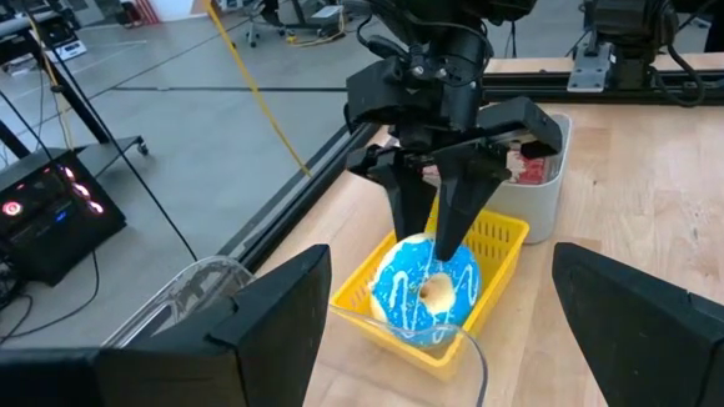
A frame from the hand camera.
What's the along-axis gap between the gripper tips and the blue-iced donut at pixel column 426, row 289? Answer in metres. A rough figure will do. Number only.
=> 0.14
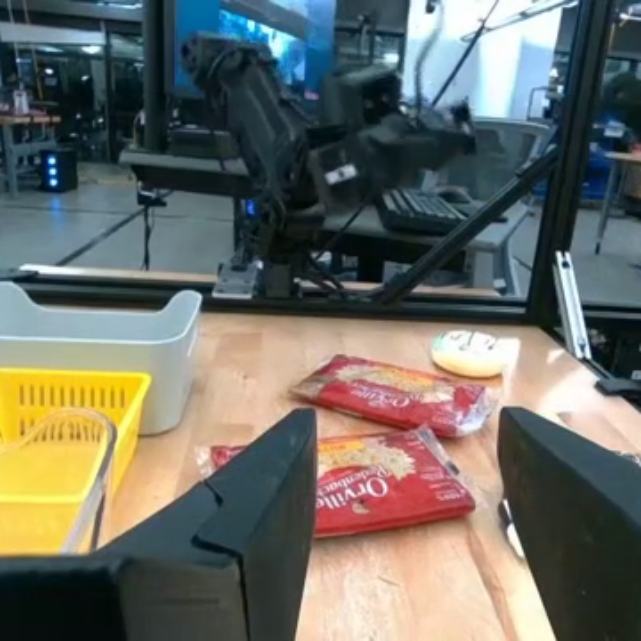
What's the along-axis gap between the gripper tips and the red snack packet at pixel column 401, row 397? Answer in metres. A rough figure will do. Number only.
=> 0.36
